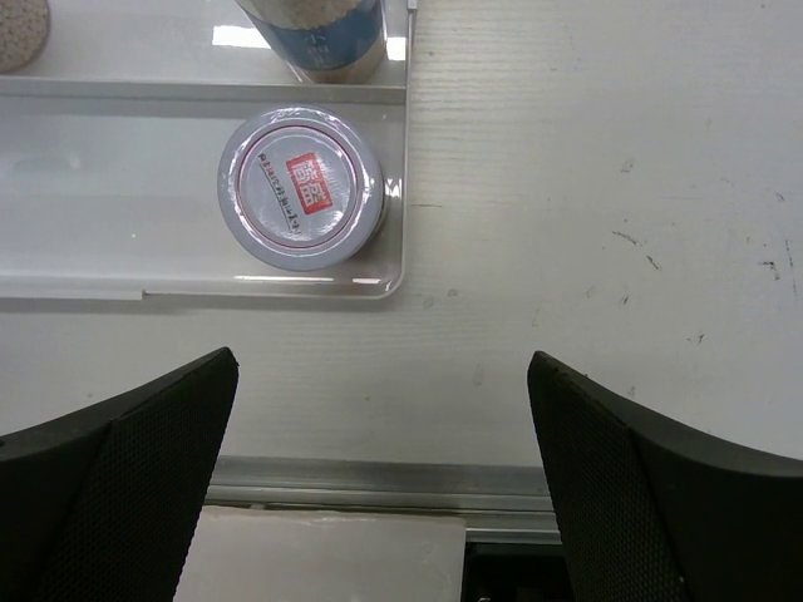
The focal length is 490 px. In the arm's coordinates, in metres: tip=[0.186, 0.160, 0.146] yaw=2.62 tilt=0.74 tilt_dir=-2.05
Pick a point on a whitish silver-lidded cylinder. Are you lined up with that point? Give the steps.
Whitish silver-lidded cylinder: pixel (330, 40)
Where the gripper would land if lowered vertically: (399, 301)
Error right in the image ≈ -0.024 m
Error up in the image ≈ 0.114 m
Image right, in the arm's axes = (cos(yaw), sin(yaw)) = (cos(2.62), sin(2.62)) = (-0.867, 0.498)
Image up, in the arm's axes = (-sin(yaw), cos(yaw)) = (-0.498, -0.867)
Move = error right × image right + error up × image up = -0.024 × (-0.867, 0.498) + 0.114 × (-0.498, -0.867) = (-0.036, -0.111) m
Goal = tip + move = (0.186, 0.160) + (-0.036, -0.111) = (0.150, 0.049) m
Distance to move = √((-0.036)² + (-0.111)²) = 0.117 m
Lined up (within 0.02 m)? 0.117 ≥ 0.02, so no
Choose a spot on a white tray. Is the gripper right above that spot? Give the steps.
White tray: pixel (118, 122)
Where the gripper would land if lowered vertically: (399, 301)
Error right in the image ≈ -0.154 m
Error up in the image ≈ 0.099 m
Image right, in the arm's axes = (cos(yaw), sin(yaw)) = (cos(2.62), sin(2.62)) = (-0.867, 0.498)
Image up, in the arm's axes = (-sin(yaw), cos(yaw)) = (-0.498, -0.867)
Move = error right × image right + error up × image up = -0.154 × (-0.867, 0.498) + 0.099 × (-0.498, -0.867) = (0.084, -0.163) m
Goal = tip + move = (0.186, 0.160) + (0.084, -0.163) = (0.270, -0.003) m
Distance to move = √(0.084² + (-0.163)²) = 0.183 m
Lined up (within 0.02 m)? 0.183 ≥ 0.02, so no
